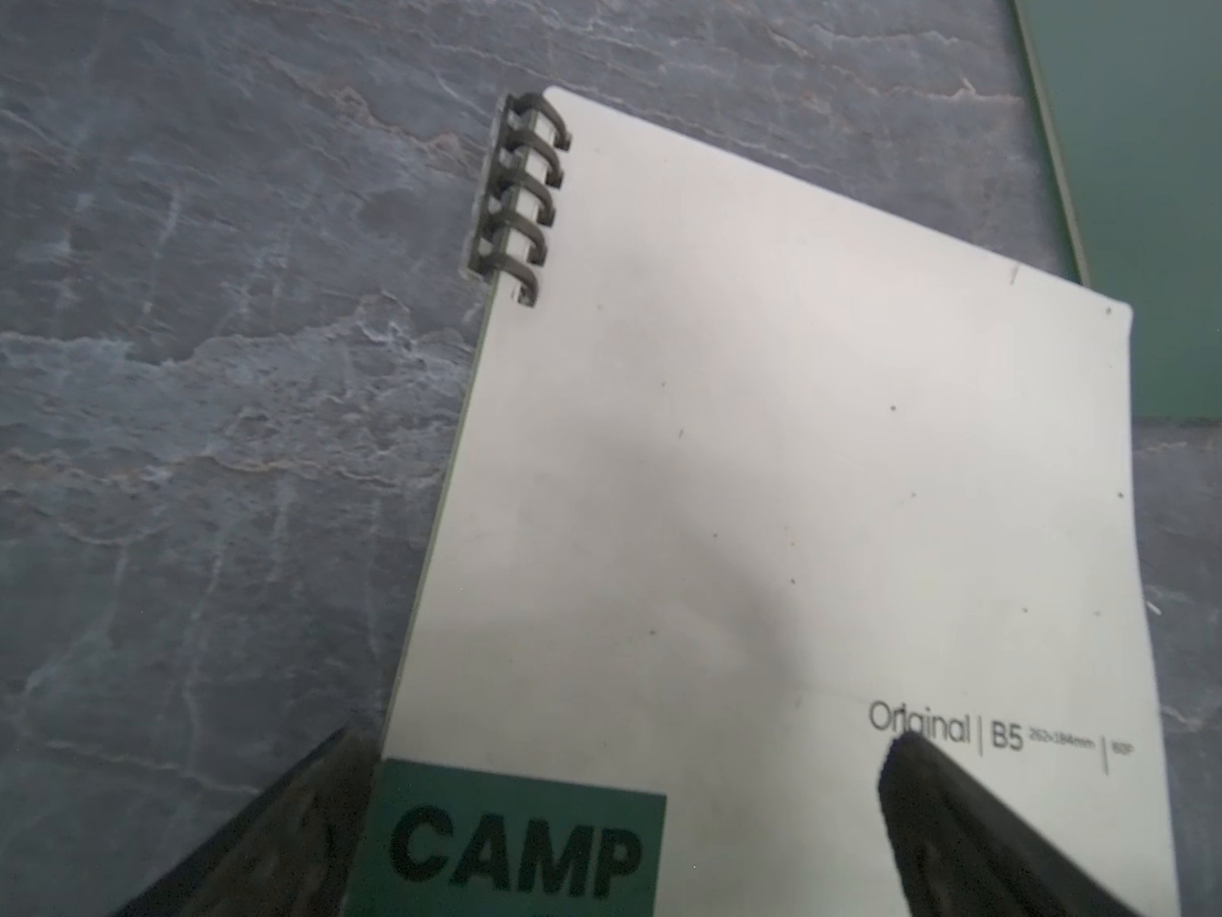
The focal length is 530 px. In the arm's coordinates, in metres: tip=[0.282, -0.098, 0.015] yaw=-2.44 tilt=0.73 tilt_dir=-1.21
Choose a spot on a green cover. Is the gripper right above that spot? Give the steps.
Green cover: at (473, 846)
Where the gripper would land: (614, 729)
Error right in the image ≈ -0.026 m
Error up in the image ≈ -0.017 m
Image right, in the arm's axes = (cos(yaw), sin(yaw)) = (cos(-2.44), sin(-2.44)) = (-0.764, -0.645)
Image up, in the arm's axes = (-sin(yaw), cos(yaw)) = (0.645, -0.764)
Move = error right × image right + error up × image up = -0.026 × (-0.764, -0.645) + (-0.017) × (0.645, -0.764) = (0.009, 0.030) m
Goal = tip + move = (0.282, -0.098) + (0.009, 0.030) = (0.291, -0.068) m
Distance to move = √(0.009² + 0.030²) = 0.031 m
Lined up (within 0.02 m)? 0.031 ≥ 0.02, so no
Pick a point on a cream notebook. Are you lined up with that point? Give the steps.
Cream notebook: at (780, 545)
Where the gripper would land: (614, 729)
Error right in the image ≈ 0.039 m
Error up in the image ≈ 0.034 m
Image right, in the arm's axes = (cos(yaw), sin(yaw)) = (cos(-2.44), sin(-2.44)) = (-0.764, -0.645)
Image up, in the arm's axes = (-sin(yaw), cos(yaw)) = (0.645, -0.764)
Move = error right × image right + error up × image up = 0.039 × (-0.764, -0.645) + 0.034 × (0.645, -0.764) = (-0.008, -0.051) m
Goal = tip + move = (0.282, -0.098) + (-0.008, -0.051) = (0.274, -0.149) m
Distance to move = √((-0.008)² + (-0.051)²) = 0.052 m
Lined up (within 0.02 m)? 0.052 ≥ 0.02, so no
